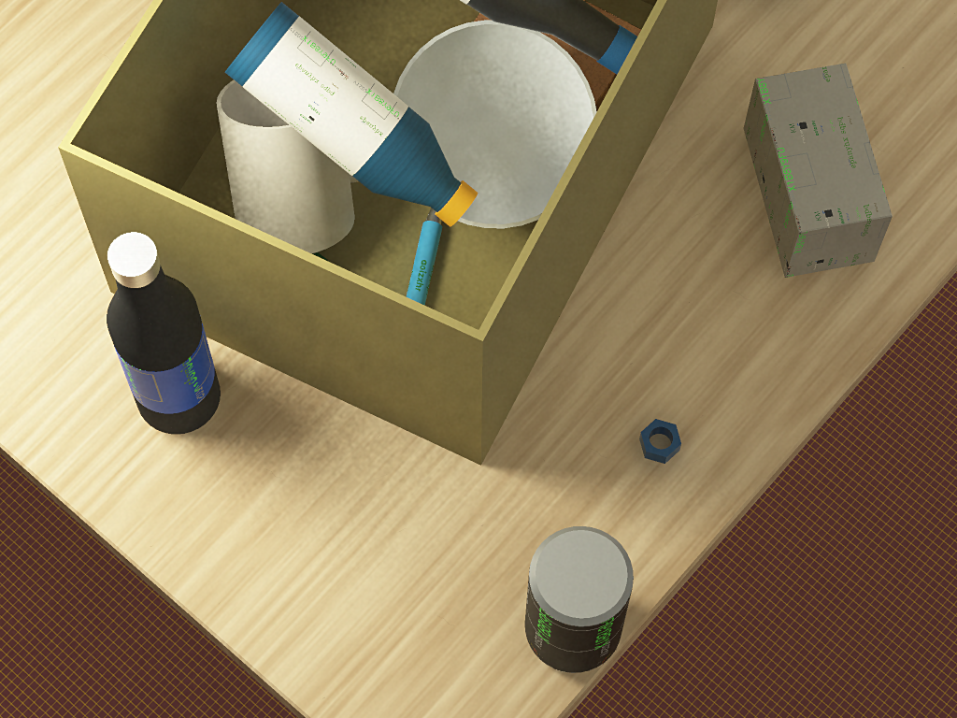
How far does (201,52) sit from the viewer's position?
1532mm

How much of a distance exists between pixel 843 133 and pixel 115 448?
1.843 ft

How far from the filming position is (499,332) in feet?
4.50

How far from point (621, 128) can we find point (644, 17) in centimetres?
22.7

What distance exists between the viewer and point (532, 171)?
1581mm

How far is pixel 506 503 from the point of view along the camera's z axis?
4.995 ft

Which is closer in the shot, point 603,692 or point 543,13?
point 543,13

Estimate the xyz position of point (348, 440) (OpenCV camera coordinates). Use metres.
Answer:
(-0.092, 0.058, 1.540)

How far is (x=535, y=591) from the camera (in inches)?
54.05

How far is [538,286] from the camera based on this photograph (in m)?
1.44

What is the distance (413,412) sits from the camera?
4.932ft

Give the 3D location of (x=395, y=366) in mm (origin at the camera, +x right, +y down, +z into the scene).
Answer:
(-55, 5, 1441)

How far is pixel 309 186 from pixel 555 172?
18.3 centimetres

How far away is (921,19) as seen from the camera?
1676 mm

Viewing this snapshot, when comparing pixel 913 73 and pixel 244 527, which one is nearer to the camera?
pixel 244 527

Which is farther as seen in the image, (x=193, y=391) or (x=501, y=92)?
(x=501, y=92)

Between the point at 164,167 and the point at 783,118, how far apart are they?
444 millimetres

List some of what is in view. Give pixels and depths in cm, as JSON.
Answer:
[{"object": "marker", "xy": [424, 258], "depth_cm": 157.6}, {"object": "box", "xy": [816, 170], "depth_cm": 154.0}]
